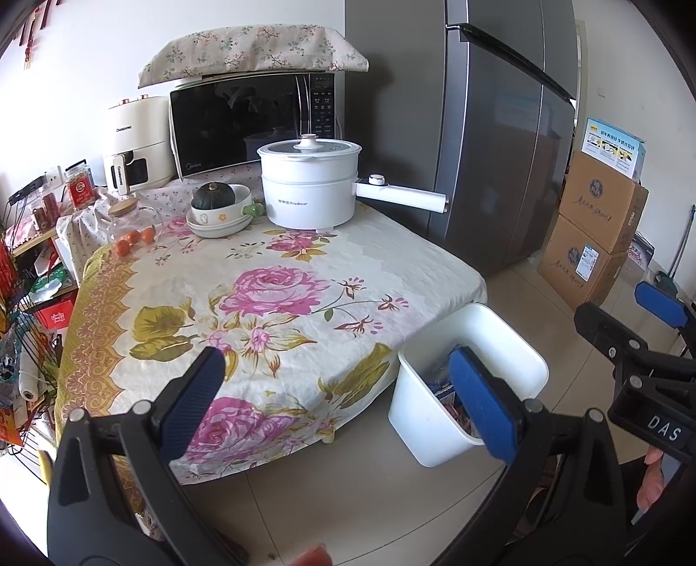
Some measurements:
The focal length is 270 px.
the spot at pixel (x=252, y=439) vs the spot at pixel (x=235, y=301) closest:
spot at pixel (x=252, y=439)
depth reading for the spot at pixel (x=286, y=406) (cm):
28.4
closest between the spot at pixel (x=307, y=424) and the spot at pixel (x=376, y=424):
spot at pixel (x=307, y=424)
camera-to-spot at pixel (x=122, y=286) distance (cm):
41.9
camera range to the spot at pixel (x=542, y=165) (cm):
69.8
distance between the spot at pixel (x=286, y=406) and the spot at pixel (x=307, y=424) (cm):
8.0
